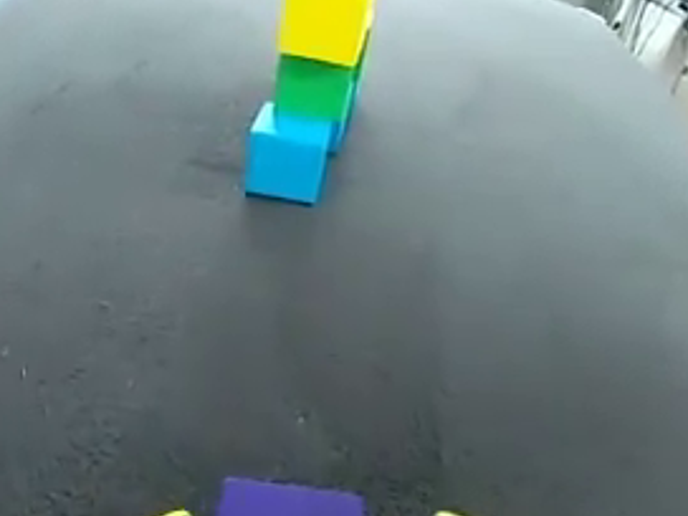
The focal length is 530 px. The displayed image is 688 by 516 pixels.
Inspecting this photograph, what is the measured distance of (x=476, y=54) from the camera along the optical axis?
42.1 centimetres

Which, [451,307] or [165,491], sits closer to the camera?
[165,491]

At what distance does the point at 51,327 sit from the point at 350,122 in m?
0.19

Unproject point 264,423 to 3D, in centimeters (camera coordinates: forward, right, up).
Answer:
(14.9, -2.3, -4.8)

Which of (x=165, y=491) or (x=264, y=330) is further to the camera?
(x=264, y=330)

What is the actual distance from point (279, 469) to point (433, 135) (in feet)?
0.70

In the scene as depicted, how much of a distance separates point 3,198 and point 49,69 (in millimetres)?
140

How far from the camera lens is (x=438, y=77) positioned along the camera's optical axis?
1.193ft

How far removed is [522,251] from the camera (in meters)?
0.23

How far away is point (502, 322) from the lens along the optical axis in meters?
0.20

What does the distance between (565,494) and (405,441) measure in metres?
0.06

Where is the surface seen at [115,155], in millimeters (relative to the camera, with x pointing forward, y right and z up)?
(232, -106, 51)

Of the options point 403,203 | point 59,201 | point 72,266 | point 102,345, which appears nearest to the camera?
point 102,345

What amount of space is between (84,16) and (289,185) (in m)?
0.29

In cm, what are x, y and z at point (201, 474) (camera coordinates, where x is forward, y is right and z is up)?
(13.3, -3.9, -5.9)

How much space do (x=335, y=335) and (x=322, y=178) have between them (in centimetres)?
8.6

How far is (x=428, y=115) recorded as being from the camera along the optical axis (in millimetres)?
313

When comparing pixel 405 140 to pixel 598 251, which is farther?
pixel 405 140

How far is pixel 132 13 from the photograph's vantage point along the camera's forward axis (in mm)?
378

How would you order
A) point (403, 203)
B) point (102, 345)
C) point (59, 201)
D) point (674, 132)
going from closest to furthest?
1. point (102, 345)
2. point (59, 201)
3. point (403, 203)
4. point (674, 132)

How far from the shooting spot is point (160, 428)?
14.1cm

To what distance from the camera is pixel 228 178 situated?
0.23 meters

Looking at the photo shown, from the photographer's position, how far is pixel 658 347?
205mm
